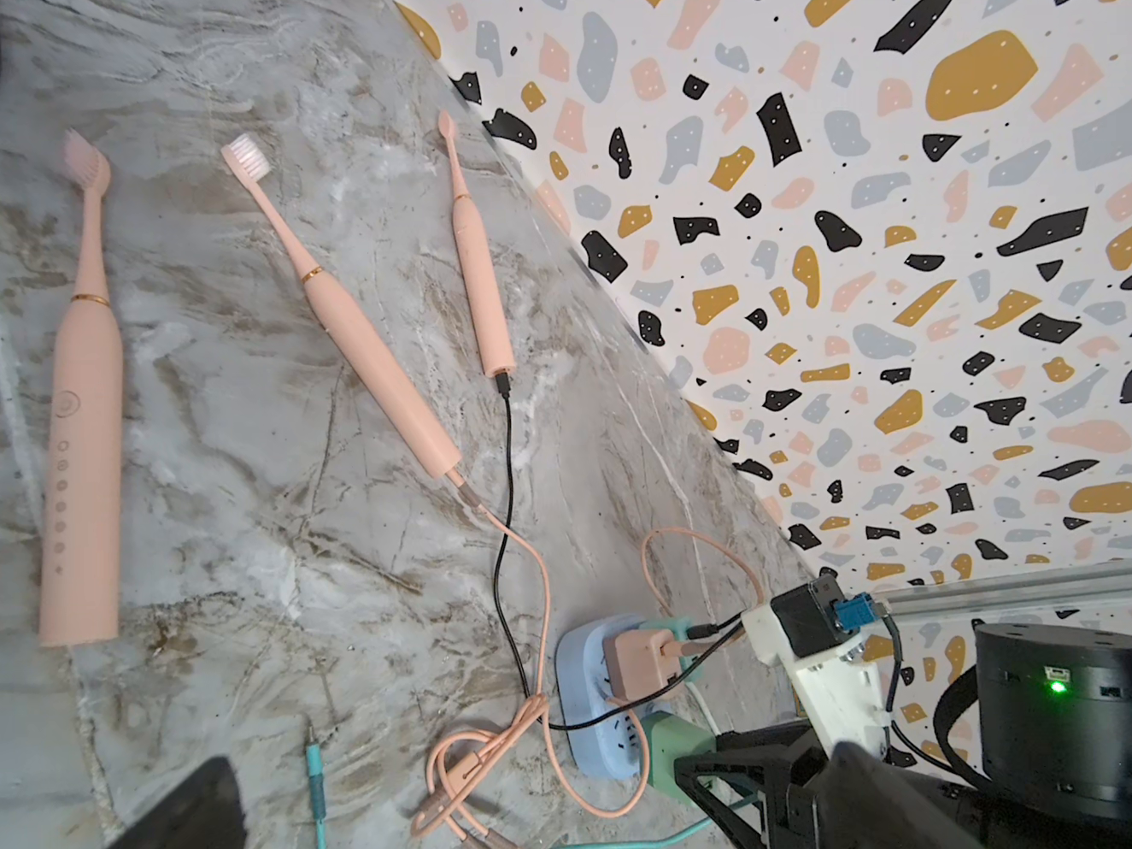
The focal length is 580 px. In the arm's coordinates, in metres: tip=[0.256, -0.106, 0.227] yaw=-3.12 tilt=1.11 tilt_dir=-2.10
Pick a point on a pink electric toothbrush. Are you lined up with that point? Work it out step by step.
Pink electric toothbrush: pixel (359, 340)
Where the gripper would land, going straight down: (137, 742)
Offset right in the picture ~ 0.066 m
Offset up in the picture ~ 0.203 m
Picture right, in the arm's axes = (cos(yaw), sin(yaw)) = (cos(-3.12), sin(-3.12)) = (-1.000, -0.022)
Picture up, in the arm's axes = (-sin(yaw), cos(yaw)) = (0.022, -1.000)
Move = offset right * picture right + offset up * picture up = 0.066 * (-1.000, -0.022) + 0.203 * (0.022, -1.000) = (-0.062, -0.204) m
Target = tip + move = (0.256, -0.106) + (-0.062, -0.204) = (0.194, -0.310) m
Length of the move = sqrt((-0.062)**2 + (-0.204)**2) = 0.213 m
Lined up (within 0.02 m)? 0.213 >= 0.02, so no
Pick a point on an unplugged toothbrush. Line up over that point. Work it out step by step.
Unplugged toothbrush: pixel (85, 408)
Where the gripper would land, going straight down: (137, 742)
Offset right in the picture ~ -0.049 m
Offset up in the picture ~ 0.117 m
Picture right, in the arm's axes = (cos(yaw), sin(yaw)) = (cos(-3.12), sin(-3.12)) = (-1.000, -0.022)
Picture up, in the arm's axes = (-sin(yaw), cos(yaw)) = (0.022, -1.000)
Move = offset right * picture right + offset up * picture up = -0.049 * (-1.000, -0.022) + 0.117 * (0.022, -1.000) = (0.052, -0.116) m
Target = tip + move = (0.256, -0.106) + (0.052, -0.116) = (0.308, -0.222) m
Length of the move = sqrt(0.052**2 + (-0.116)**2) = 0.127 m
Already lined up (within 0.02 m)? 0.127 >= 0.02, so no
